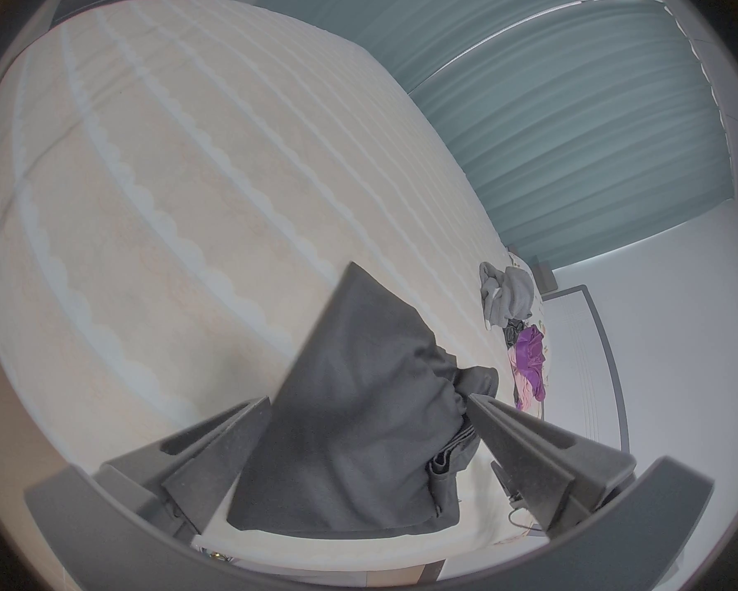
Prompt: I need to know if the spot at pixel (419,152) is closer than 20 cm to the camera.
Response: No

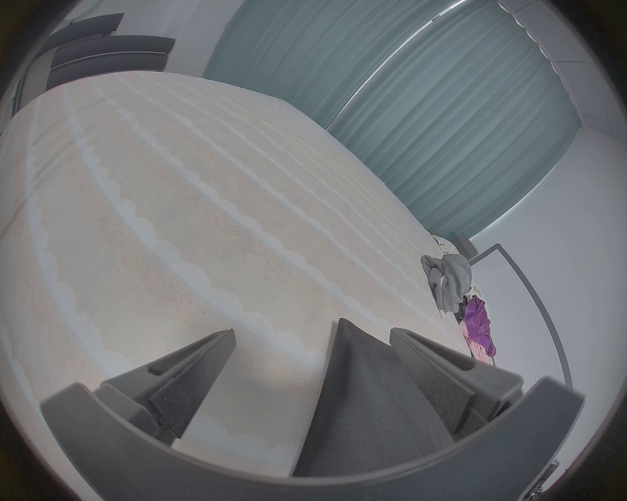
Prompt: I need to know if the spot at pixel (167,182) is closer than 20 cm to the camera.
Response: Yes

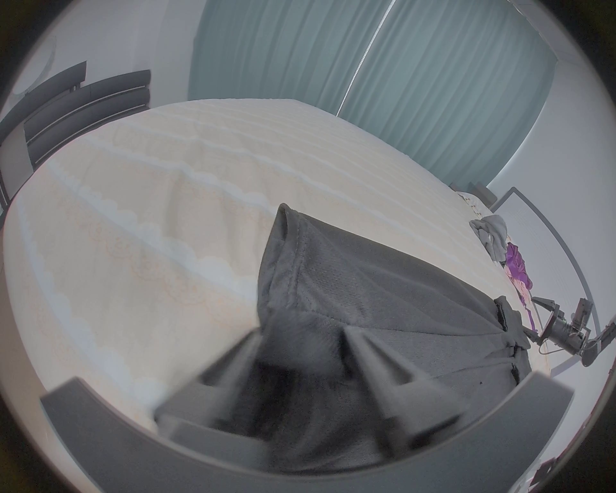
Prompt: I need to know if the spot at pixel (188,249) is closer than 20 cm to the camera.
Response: Yes

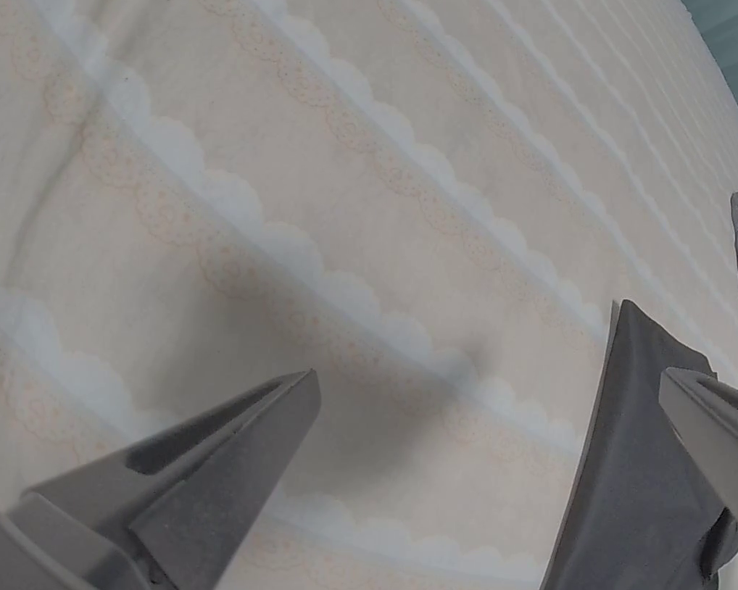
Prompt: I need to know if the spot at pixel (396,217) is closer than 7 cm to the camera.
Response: No

